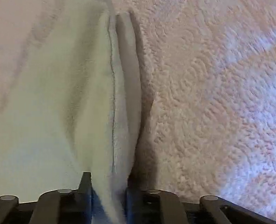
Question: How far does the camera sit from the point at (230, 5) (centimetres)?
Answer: About 14.5 centimetres from the camera.

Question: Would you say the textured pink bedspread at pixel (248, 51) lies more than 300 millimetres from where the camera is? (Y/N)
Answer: N

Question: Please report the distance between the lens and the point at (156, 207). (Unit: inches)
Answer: About 3.7 inches from the camera.

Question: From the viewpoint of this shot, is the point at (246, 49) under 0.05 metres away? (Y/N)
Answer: N

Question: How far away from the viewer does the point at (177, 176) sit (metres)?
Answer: The point at (177, 176) sits about 0.145 metres away.

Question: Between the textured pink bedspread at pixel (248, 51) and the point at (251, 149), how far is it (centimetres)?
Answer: Straight line: 5.4 centimetres.

